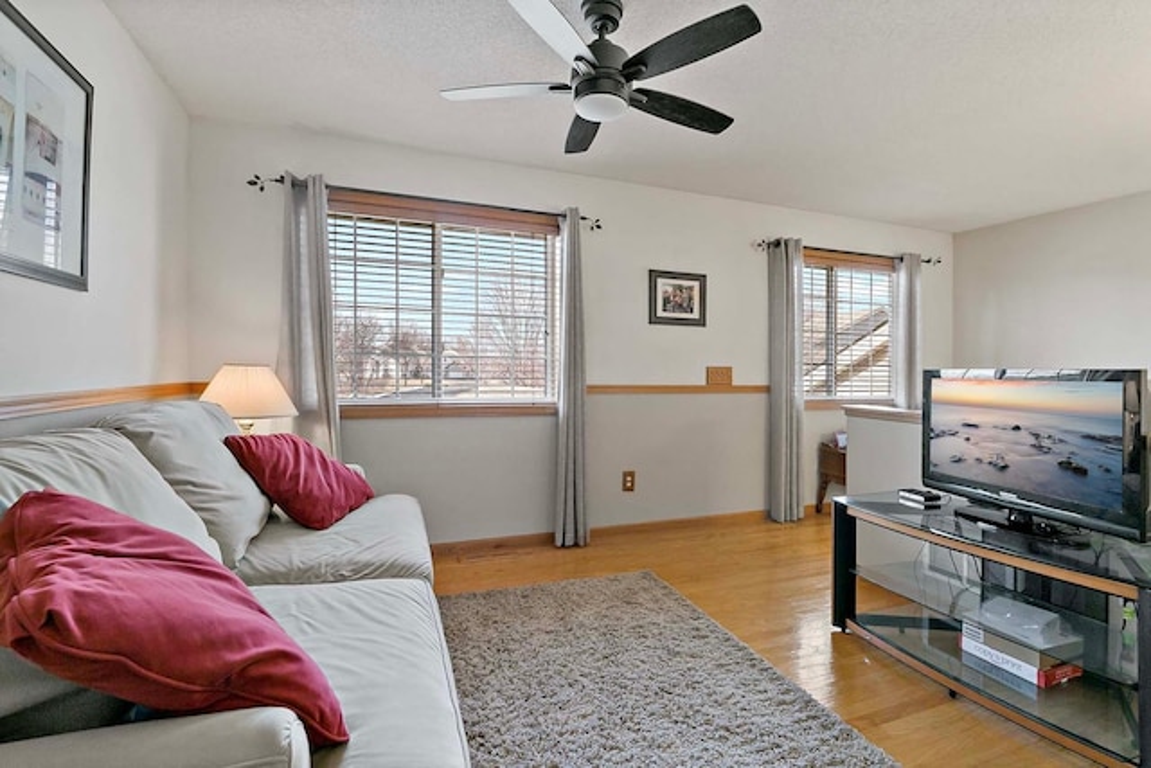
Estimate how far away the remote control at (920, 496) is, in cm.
218.9
